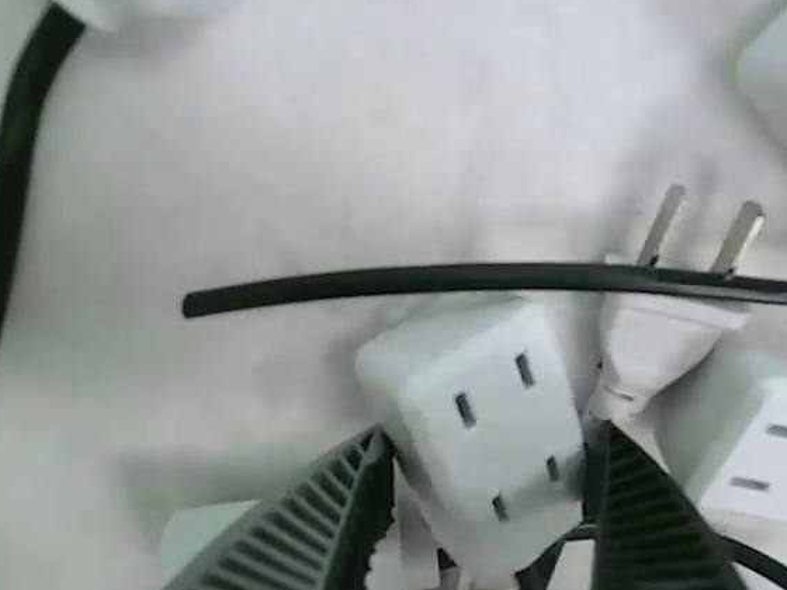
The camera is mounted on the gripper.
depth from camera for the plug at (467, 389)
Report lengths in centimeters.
The camera is 10.7 centimeters from the plug at (467, 389).
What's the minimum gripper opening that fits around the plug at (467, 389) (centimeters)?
The plug at (467, 389): about 3.4 centimeters.
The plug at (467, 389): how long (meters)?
I'd say 0.052 meters.
